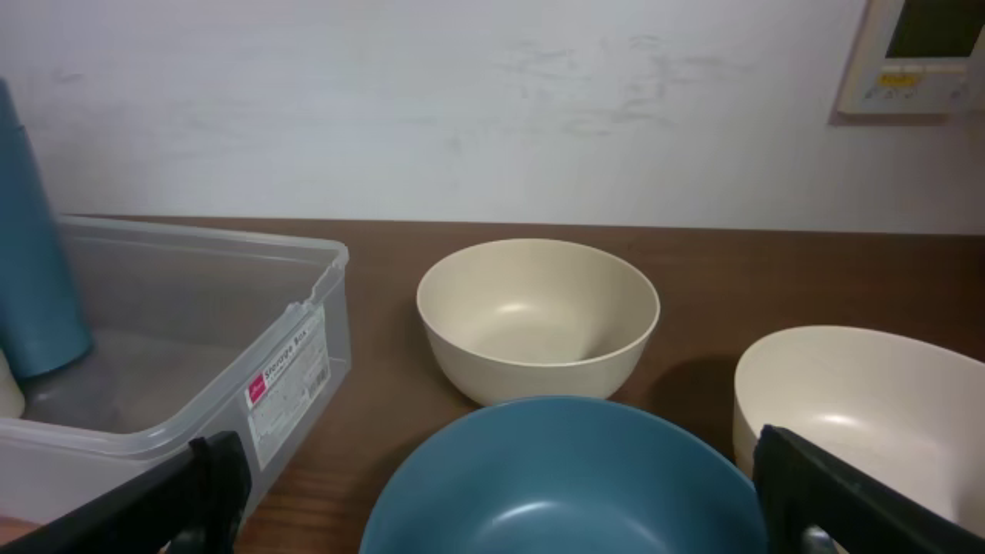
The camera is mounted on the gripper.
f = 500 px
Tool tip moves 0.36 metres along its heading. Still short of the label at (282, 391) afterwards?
No.
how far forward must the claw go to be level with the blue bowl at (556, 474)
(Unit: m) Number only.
0.125
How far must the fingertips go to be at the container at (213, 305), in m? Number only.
0.353
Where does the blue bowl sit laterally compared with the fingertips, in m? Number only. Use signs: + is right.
0.035
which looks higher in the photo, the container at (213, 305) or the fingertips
The container at (213, 305).
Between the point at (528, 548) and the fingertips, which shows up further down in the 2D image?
The point at (528, 548).
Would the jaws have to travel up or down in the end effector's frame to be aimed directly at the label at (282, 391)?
down
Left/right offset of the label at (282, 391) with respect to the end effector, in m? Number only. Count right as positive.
-0.112
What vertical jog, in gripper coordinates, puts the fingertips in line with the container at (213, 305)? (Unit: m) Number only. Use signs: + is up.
-0.107
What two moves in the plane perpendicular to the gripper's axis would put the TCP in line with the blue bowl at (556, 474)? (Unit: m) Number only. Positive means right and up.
0.035, -0.135
